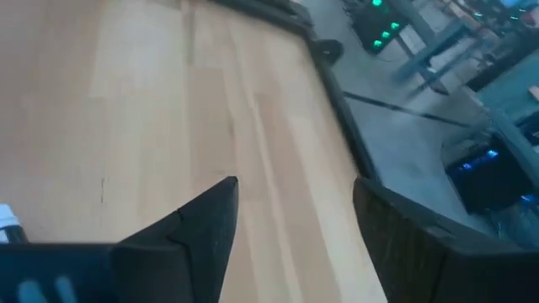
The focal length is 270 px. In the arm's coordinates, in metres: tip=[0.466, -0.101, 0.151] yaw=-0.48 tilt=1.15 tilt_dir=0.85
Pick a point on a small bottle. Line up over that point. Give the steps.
Small bottle: at (12, 234)
Going straight down, the gripper lands at: (188, 290)
Offset right in the picture ~ -0.116 m
Offset up in the picture ~ 0.012 m
Picture right, in the arm's axes = (cos(yaw), sin(yaw)) = (cos(-0.48), sin(-0.48)) = (0.887, -0.462)
Picture up, in the arm's axes = (-sin(yaw), cos(yaw)) = (0.462, 0.887)
Move = offset right * picture right + offset up * picture up = -0.116 * (0.887, -0.462) + 0.012 * (0.462, 0.887) = (-0.097, 0.064) m
Target = tip + move = (0.466, -0.101) + (-0.097, 0.064) = (0.369, -0.037) m
Distance to move = sqrt((-0.097)**2 + 0.064**2) = 0.116 m
Lined up to begin with (within 0.02 m)? 0.116 >= 0.02, so no
